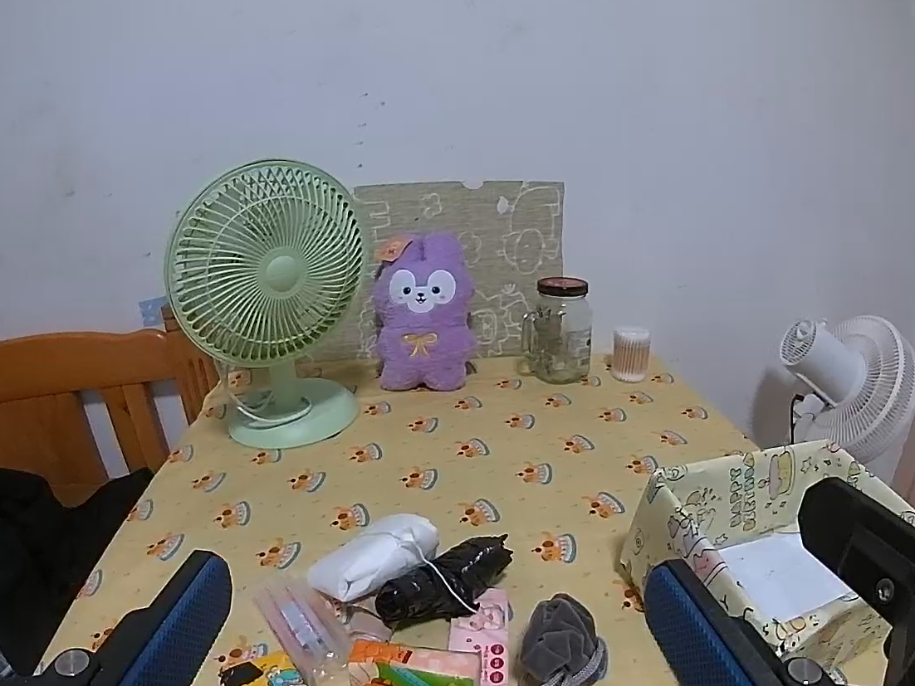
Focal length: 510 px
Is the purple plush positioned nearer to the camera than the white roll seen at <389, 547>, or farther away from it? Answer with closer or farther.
farther
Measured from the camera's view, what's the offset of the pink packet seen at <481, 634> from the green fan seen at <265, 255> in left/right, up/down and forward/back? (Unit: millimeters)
right: 191; down: 295; back: 127
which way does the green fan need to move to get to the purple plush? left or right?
right
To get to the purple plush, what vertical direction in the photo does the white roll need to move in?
up
